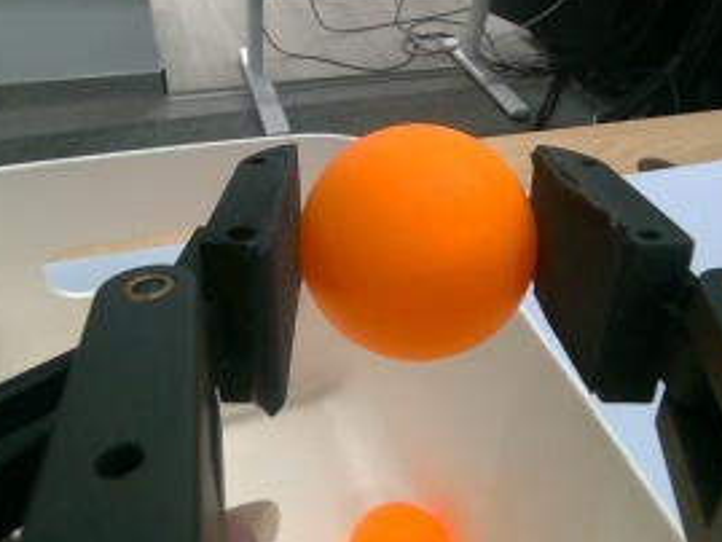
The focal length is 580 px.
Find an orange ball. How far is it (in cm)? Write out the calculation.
Location: (414, 224)
Endpoints: (301, 241), (535, 241)
Span in pixels = 535 - 301 = 234 px
Physical span ~ 4.2 cm
Depth = focal length * physical span / span in pixels = 580 * 4.2 / 234 = 10.4 cm
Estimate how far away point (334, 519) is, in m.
0.26
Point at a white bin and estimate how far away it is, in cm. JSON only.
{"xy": [468, 436], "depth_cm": 20.8}
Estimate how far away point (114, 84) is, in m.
1.69
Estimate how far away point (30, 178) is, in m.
0.19
